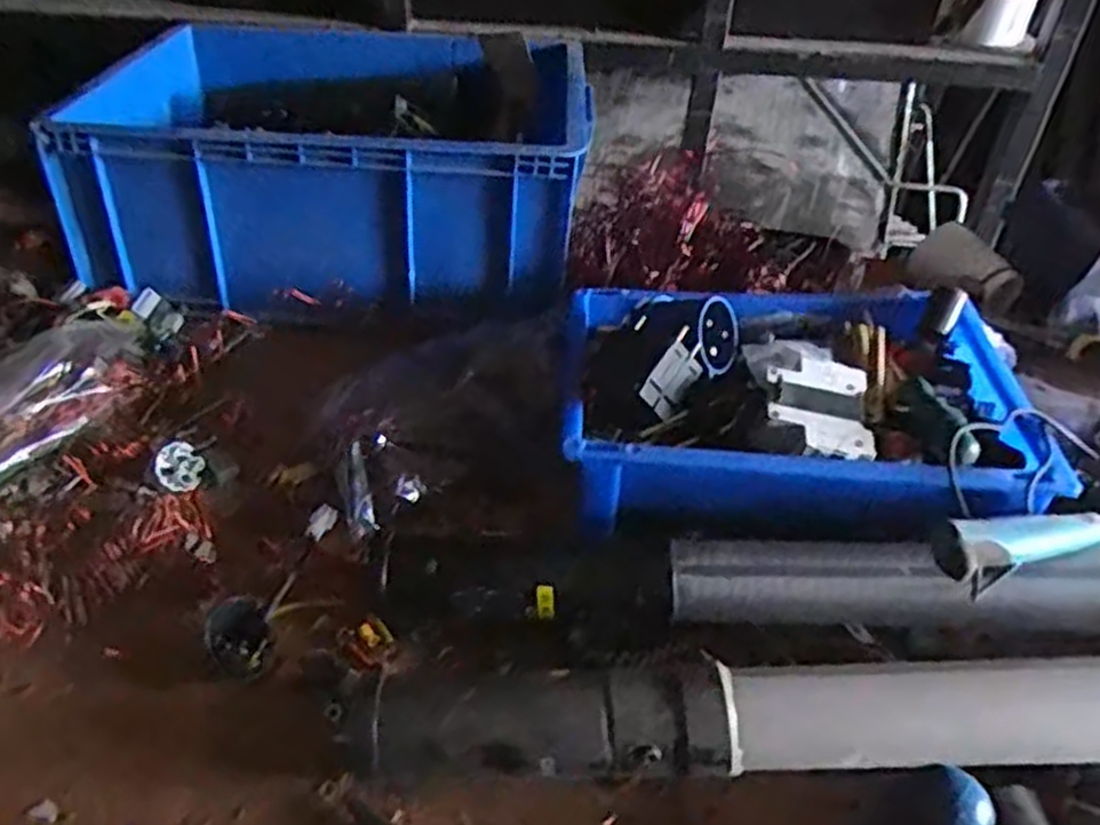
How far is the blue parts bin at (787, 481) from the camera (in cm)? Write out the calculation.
Edges: (559, 442), (1067, 455)
Real span: about 36.5 cm
Span in the image = sqrt((1067 - 559)^2 + (455 - 442)^2) = 508 px
Focal length: about 840 px
Depth = focal length * real span / span in the image = 840 * 36.5 / 508 = 60.4 cm
